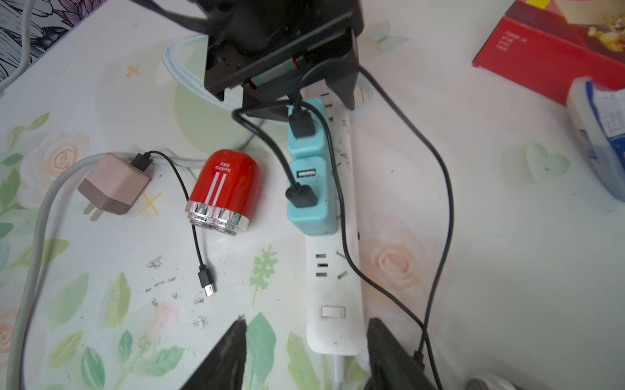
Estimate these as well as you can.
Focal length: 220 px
What's the depth to the red shaver? -> 18.6 cm
How should I move — left/right, up/down — so the gripper aims at the red shaver? -> 7.2 cm to the left / 1.5 cm up
